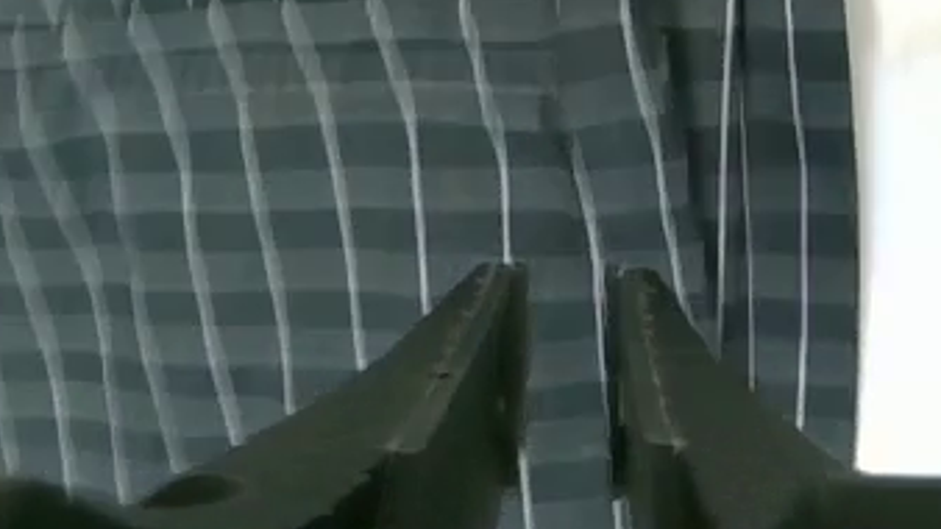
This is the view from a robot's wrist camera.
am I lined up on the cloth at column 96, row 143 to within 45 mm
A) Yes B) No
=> B) No
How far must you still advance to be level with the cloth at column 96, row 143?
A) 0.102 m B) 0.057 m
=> B) 0.057 m
